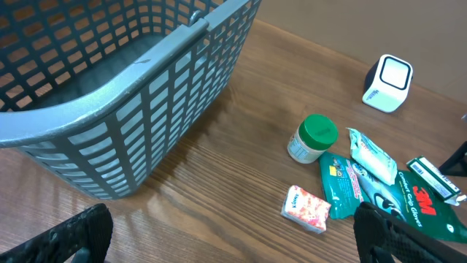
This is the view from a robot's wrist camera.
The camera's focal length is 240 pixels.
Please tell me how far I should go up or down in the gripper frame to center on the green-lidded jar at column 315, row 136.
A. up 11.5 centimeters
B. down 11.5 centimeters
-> B. down 11.5 centimeters
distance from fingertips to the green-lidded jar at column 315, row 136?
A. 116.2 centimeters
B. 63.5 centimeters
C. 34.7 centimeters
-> C. 34.7 centimeters
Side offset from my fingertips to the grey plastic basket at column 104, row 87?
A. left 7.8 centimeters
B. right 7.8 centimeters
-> A. left 7.8 centimeters
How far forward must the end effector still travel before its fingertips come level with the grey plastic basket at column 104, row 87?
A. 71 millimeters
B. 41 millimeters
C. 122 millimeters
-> A. 71 millimeters
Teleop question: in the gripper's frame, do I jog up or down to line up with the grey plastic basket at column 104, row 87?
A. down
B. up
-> B. up
